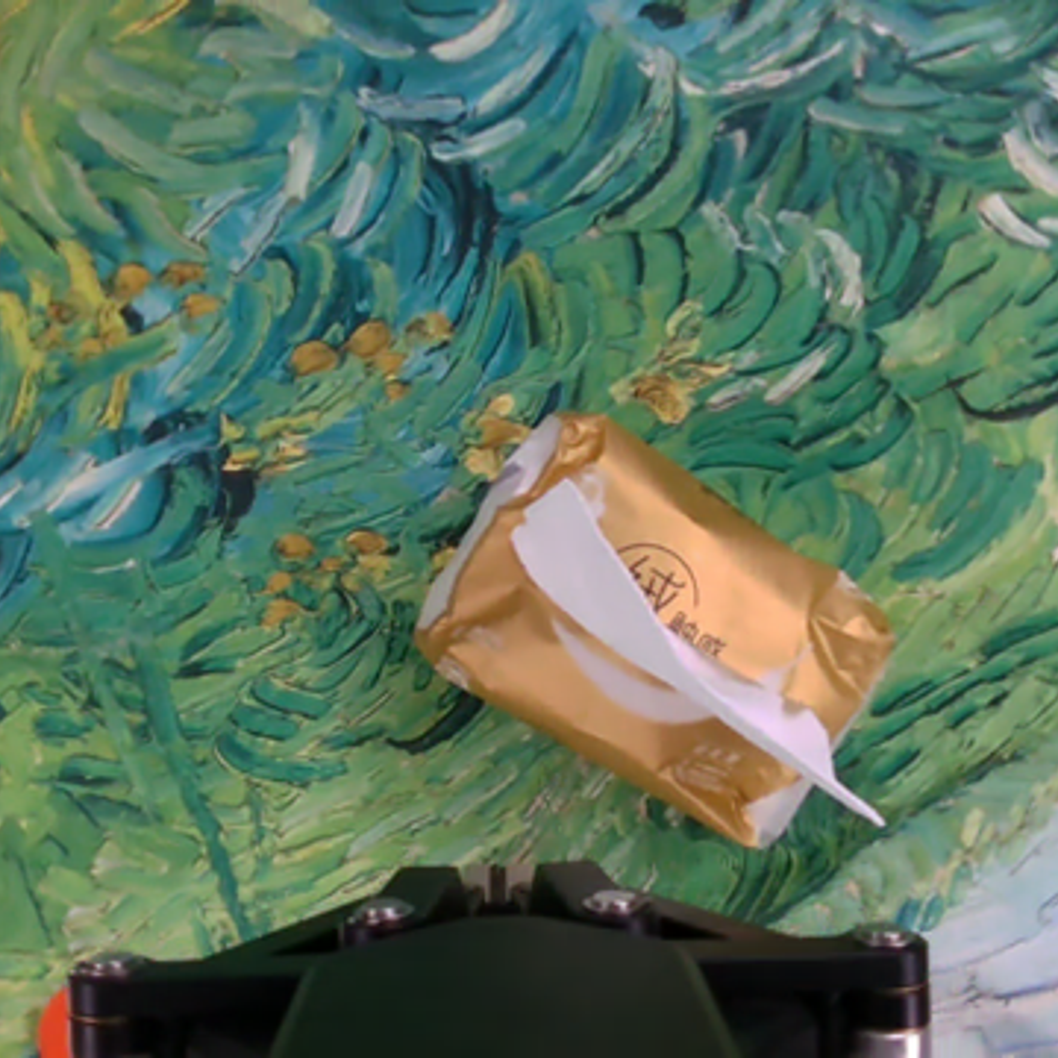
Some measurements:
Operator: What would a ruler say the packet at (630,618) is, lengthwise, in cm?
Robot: 13.2
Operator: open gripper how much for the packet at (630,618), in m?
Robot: 0.088
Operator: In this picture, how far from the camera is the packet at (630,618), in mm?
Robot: 354
